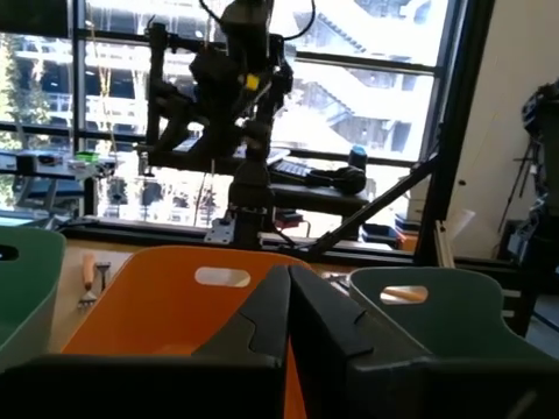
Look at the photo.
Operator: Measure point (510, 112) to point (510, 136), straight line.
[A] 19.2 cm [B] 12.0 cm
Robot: A
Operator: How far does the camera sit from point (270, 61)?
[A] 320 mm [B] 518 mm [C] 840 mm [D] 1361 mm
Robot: B
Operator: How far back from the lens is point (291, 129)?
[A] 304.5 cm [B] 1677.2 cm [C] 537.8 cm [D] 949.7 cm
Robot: A
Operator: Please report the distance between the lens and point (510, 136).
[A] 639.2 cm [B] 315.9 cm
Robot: B
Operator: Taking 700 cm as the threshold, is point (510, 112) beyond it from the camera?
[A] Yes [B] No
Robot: B
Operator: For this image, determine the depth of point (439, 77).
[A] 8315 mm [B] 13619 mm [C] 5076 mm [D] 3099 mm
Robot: D
